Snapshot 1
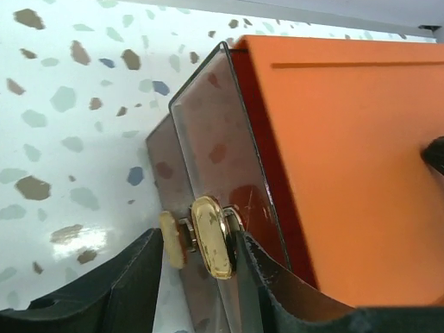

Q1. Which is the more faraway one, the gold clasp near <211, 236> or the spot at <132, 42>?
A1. the spot at <132, 42>

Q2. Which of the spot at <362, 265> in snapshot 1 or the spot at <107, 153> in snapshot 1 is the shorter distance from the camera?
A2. the spot at <362, 265> in snapshot 1

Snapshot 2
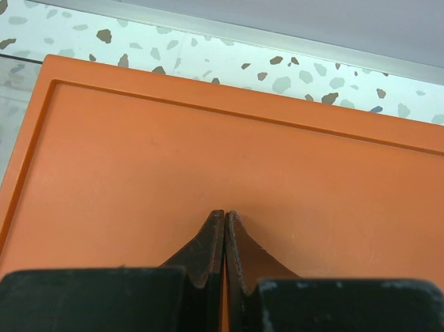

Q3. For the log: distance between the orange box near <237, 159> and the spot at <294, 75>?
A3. 19.9 centimeters

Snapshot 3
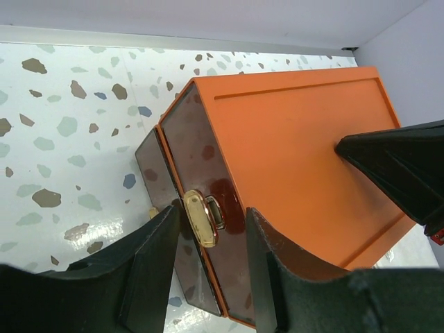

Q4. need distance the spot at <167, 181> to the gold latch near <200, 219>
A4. 6.9 centimeters

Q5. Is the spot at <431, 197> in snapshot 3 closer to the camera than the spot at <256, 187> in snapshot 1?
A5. no

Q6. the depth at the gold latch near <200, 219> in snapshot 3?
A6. 17.1 centimeters

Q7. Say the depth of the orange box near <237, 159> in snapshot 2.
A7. 15.7 centimeters

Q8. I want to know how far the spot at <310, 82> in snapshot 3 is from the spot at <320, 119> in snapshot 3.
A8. 3.1 centimeters

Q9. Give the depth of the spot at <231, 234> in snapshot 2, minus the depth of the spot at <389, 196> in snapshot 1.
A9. -6.5 centimeters

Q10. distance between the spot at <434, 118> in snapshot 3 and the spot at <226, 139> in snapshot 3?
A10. 57.0 centimeters

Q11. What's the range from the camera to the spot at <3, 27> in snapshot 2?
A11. 35.4 centimeters

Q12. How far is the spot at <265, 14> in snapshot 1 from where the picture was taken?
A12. 38.2 centimeters

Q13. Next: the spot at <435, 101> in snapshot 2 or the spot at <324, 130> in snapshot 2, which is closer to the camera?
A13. the spot at <324, 130> in snapshot 2

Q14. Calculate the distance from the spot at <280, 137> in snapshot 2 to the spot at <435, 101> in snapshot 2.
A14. 24.3 centimeters

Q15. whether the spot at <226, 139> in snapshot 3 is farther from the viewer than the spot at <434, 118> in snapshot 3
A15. no

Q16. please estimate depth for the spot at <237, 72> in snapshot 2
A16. 32.5 centimeters

